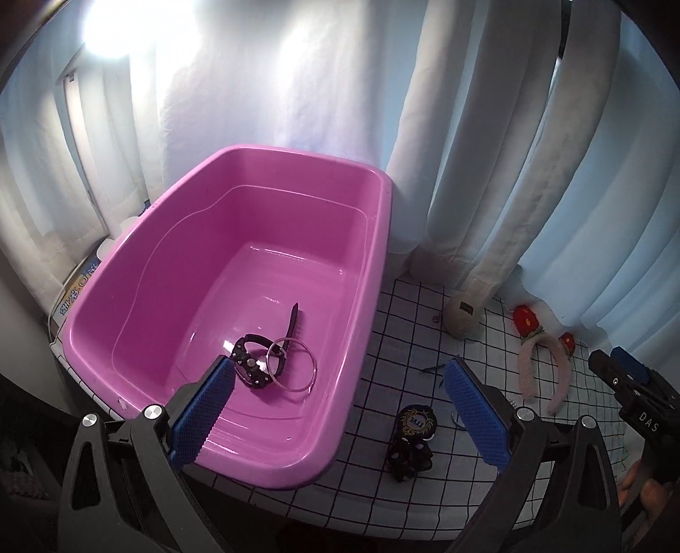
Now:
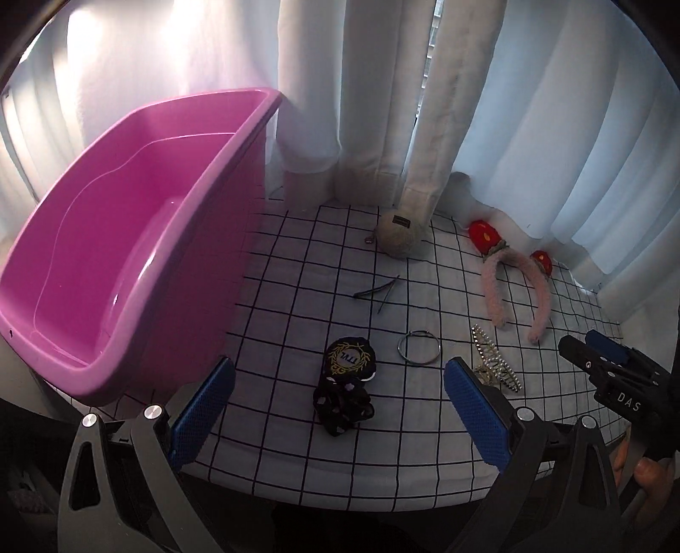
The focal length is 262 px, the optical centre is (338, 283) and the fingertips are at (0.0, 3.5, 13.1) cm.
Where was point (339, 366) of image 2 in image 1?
[409, 428]
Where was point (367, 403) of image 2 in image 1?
[428, 458]
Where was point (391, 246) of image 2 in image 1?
[456, 329]
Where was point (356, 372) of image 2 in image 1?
[423, 434]
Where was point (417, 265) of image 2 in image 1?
[472, 345]
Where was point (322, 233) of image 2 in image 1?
[398, 308]
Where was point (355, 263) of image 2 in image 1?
[425, 340]
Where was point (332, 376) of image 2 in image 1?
[405, 436]
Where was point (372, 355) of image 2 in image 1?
[434, 421]
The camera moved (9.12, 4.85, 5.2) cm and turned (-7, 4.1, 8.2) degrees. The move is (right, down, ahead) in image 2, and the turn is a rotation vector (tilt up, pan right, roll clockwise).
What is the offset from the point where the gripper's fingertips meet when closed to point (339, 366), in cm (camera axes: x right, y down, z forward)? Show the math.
In image 1: (409, 428)
Lens distortion: too large to triangulate
Depth ≈ 26.4 cm
Right of the camera ≈ 0.0 cm
Down from the camera ≈ 8.6 cm
From the fingertips = (right, down, depth) - fingertips = (0.0, 8.6, 26.4) - (0.0, 3.5, 13.1) = (0.0, 5.1, 13.3) cm
Between the fingers? no
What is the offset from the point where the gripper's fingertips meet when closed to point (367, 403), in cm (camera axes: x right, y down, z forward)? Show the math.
In image 1: (428, 458)
Lens distortion: too large to triangulate
Depth ≈ 23.4 cm
Right of the camera ≈ 2.8 cm
Down from the camera ≈ 11.5 cm
From the fingertips = (right, down, depth) - fingertips = (2.8, 11.5, 23.4) - (0.0, 3.5, 13.1) = (2.8, 8.0, 10.3) cm
Between the fingers? no
